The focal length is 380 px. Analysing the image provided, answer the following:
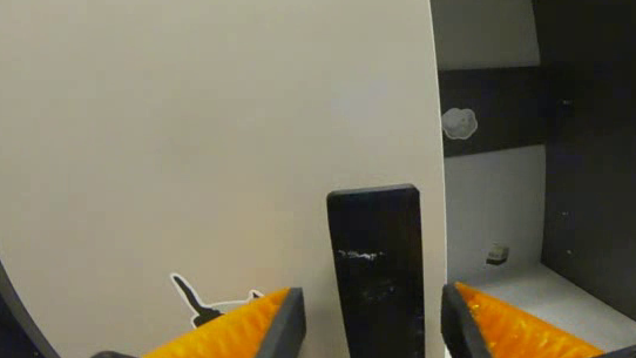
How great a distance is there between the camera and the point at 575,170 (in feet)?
1.295

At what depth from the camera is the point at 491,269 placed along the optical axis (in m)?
0.520

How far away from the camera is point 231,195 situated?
158 mm

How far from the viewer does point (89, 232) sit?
0.165 meters

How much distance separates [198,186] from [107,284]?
0.295 feet

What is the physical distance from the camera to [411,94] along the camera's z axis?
14.6 cm

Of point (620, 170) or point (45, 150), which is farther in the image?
point (620, 170)

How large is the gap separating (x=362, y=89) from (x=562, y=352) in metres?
0.130

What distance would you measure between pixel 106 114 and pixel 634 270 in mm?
481

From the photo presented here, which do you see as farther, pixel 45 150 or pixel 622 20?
pixel 622 20

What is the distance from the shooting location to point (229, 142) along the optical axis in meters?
0.152

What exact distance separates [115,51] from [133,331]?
0.168 m

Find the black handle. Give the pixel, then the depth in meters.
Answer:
(377, 296), 0.129 meters

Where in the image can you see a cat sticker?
(207, 315)

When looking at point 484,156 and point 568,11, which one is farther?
point 484,156

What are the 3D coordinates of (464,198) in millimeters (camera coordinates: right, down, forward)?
(201, 37, 496)

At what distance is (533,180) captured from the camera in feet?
1.567

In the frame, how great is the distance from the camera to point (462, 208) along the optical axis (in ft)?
1.641

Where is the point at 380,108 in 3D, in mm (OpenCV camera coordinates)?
(25, -32, 148)
